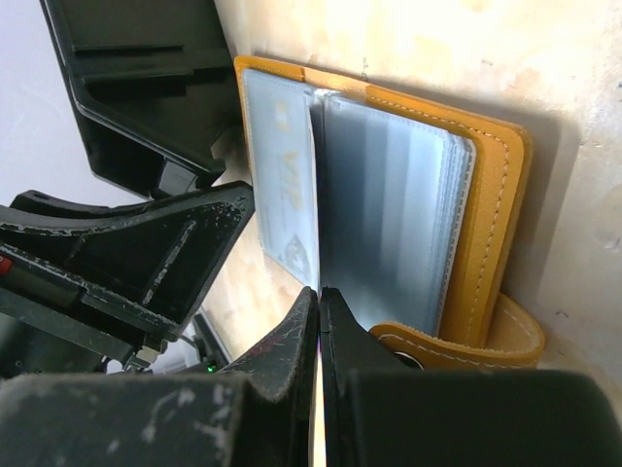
- the surface at (614, 101) depth estimate: 7 centimeters
- viewer distance to the surface at (573, 128): 8 centimeters
- depth order the surface at (545, 163) vs the surface at (434, 246) - farther: The surface at (434, 246)
- viewer distance to the surface at (150, 33): 21 centimeters
- camera-to-surface at (68, 339) distance: 20 centimeters
